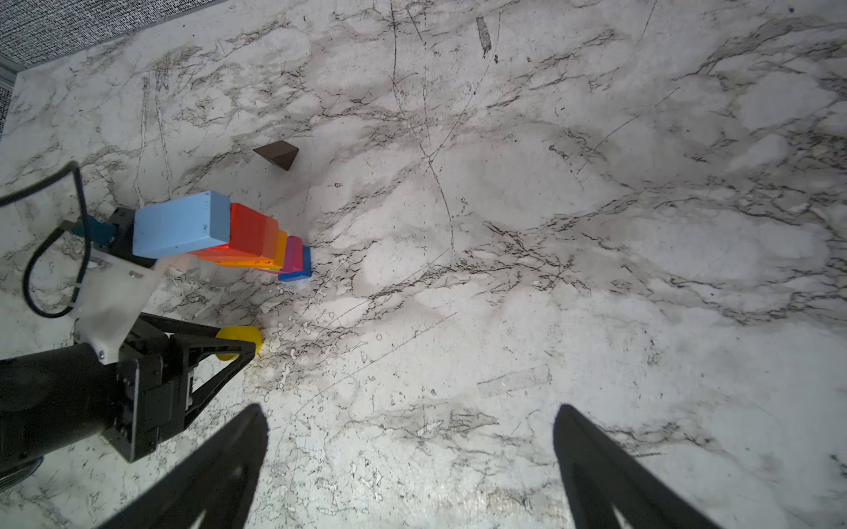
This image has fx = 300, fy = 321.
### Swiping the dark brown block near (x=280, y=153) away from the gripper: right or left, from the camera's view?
Left.

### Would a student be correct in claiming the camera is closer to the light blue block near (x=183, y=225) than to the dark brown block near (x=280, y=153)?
Yes.

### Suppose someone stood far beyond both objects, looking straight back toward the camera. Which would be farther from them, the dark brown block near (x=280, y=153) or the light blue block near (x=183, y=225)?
The light blue block.

